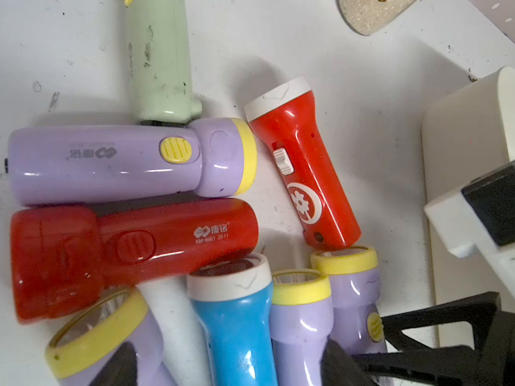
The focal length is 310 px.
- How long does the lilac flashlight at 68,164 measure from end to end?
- About 11.8 cm.
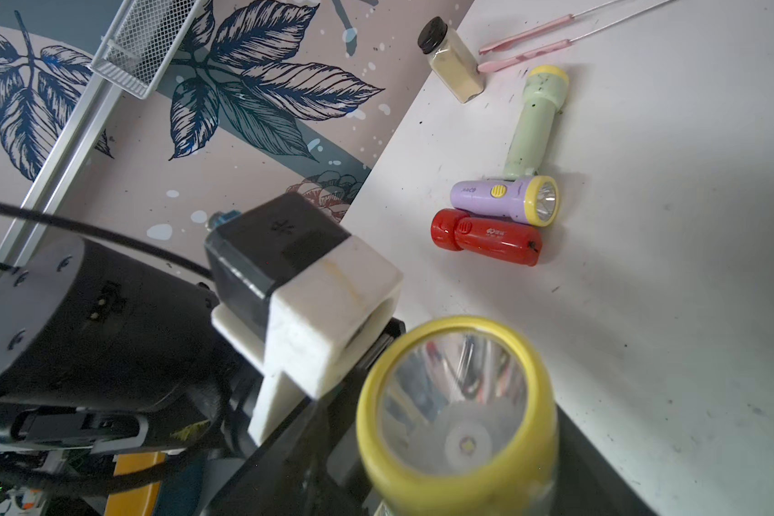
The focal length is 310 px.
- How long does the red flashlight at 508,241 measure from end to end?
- About 12.1 cm.
